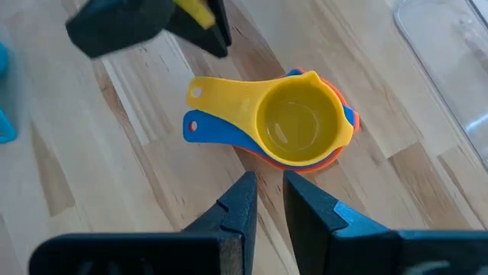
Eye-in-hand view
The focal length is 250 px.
How far does the hand have to reach forward to get level with the yellow measuring cup?
0.116 meters
For alignment with the yellow measuring cup, what lateral step should the arm take?
right by 0.021 meters
